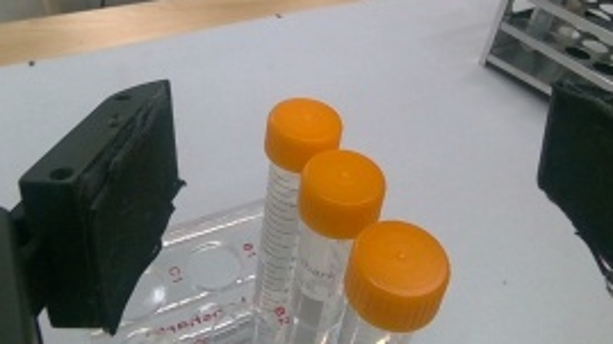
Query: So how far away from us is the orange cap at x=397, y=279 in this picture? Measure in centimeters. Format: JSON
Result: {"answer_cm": 10}
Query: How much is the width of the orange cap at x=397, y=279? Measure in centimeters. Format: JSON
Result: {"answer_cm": 2}
